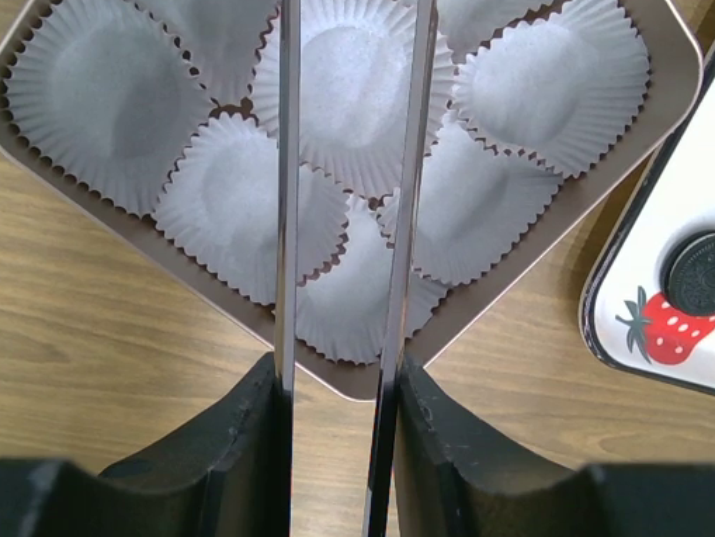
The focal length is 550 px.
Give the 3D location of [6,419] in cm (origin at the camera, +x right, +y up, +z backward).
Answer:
(-17.8, -7.7, -26.8)

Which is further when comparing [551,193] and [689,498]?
[551,193]

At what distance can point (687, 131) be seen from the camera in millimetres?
265

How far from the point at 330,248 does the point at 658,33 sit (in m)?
0.14

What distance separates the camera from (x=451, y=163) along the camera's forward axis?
25.0 centimetres

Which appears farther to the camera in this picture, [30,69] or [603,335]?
[603,335]

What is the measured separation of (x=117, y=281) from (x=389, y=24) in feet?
0.54

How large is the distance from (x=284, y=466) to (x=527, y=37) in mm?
201

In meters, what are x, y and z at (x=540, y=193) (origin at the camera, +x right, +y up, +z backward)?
(0.078, 0.032, -0.239)

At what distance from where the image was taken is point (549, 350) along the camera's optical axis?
307mm

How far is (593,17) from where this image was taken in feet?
0.72

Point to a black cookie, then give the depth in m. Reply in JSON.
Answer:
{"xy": [711, 273], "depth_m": 0.285}

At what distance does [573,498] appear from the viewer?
1.39 inches

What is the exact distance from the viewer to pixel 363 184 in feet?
0.73

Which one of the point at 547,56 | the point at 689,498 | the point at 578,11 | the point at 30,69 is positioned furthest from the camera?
the point at 547,56

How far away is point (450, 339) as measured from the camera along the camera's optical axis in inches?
8.93

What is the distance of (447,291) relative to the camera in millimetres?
247

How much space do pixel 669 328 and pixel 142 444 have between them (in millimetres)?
298
